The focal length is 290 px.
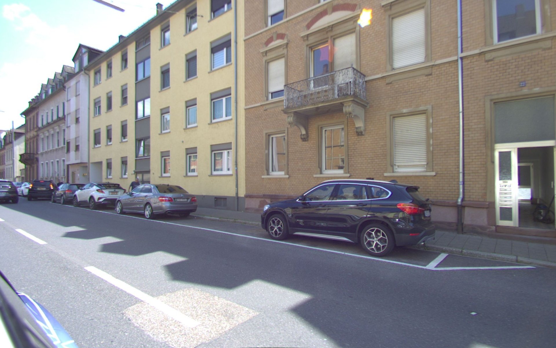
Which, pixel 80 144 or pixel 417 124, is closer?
pixel 417 124

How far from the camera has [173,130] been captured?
709 inches

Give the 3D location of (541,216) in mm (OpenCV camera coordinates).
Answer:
(9020, 1433, 9733)

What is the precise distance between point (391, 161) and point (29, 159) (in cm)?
5342

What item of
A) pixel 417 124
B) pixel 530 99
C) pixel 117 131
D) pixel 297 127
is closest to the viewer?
pixel 530 99

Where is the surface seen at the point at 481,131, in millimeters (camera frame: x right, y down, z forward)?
(5690, -1095, 7899)

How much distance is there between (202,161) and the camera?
1602 centimetres

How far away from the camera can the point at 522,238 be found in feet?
23.6

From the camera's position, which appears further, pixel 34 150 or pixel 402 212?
pixel 34 150

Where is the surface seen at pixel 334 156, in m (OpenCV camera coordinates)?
(2.88, -0.76, 13.70)

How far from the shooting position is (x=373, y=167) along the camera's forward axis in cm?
989

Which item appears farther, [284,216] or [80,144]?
[80,144]

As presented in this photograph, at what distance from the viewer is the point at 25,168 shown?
45162mm

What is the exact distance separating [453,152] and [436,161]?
1.64 ft

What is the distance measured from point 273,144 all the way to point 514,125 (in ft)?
28.2

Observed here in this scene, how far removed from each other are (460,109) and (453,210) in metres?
2.82

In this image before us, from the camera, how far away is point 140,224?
428 inches

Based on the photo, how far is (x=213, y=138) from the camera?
50.6ft

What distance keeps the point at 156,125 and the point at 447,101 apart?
1698 cm

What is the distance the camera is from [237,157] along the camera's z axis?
14.2 m

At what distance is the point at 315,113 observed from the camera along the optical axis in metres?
10.9

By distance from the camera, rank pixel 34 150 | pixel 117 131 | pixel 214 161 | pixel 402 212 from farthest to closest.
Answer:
pixel 34 150 > pixel 117 131 > pixel 214 161 > pixel 402 212

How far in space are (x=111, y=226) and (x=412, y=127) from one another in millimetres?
10682
